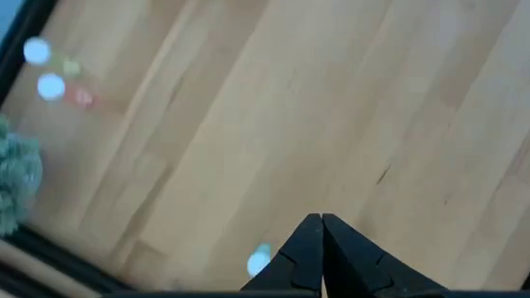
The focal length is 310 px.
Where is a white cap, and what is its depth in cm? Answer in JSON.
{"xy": [50, 83], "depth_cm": 34.1}
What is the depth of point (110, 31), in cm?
40.1
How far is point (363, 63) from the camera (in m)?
0.402
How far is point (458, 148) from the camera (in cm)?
40.4
